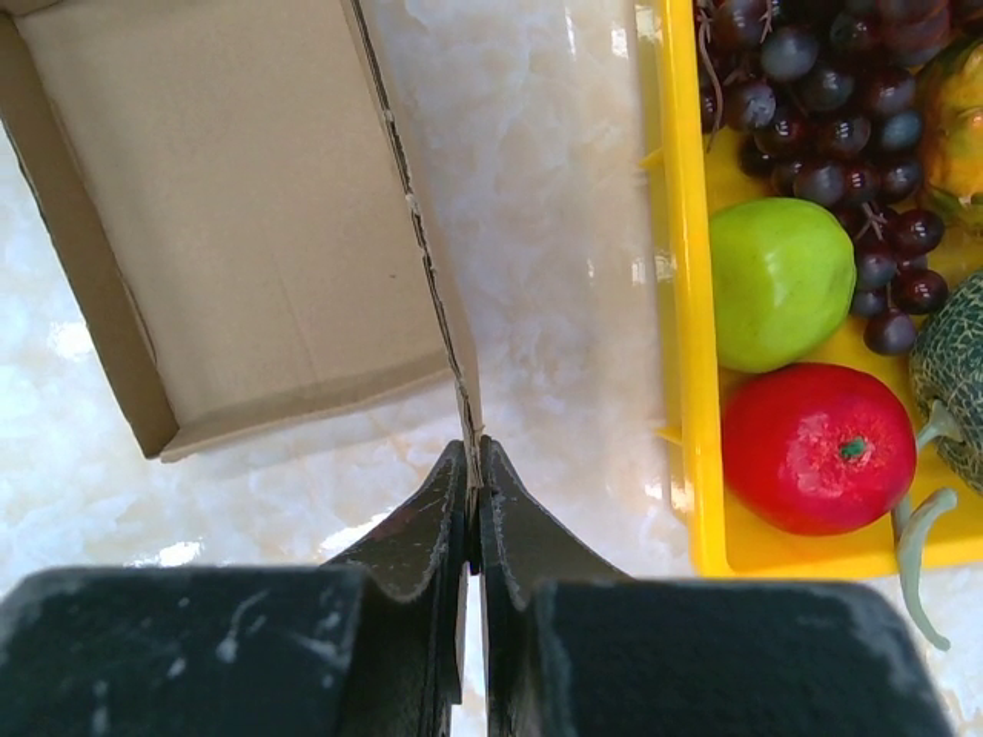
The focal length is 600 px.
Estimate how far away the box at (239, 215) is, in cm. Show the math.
Physical size ≈ 15.3 cm
Endpoints: (51, 233), (427, 199)
Size in the image = √((427 - 51)² + (233 - 199)²) = 378 px
Depth = focal length × physical size / size in the image = 600 × 15.3 / 378 = 24.3 cm
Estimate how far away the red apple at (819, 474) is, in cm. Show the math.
Physical size ≈ 7.0 cm
Endpoints: (819, 364), (819, 535)
Size in the image = 535 - 364 = 171 px
Depth = focal length × physical size / size in the image = 600 × 7.0 / 171 = 24.6 cm
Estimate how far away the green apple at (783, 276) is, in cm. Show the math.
Physical size ≈ 6.6 cm
Endpoints: (778, 199), (789, 363)
Size in the image = √((789 - 778)² + (363 - 199)²) = 164 px
Depth = focal length × physical size / size in the image = 600 × 6.6 / 164 = 24.1 cm
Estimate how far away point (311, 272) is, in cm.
26.8
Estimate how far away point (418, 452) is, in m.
0.285
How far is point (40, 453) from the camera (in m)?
0.264
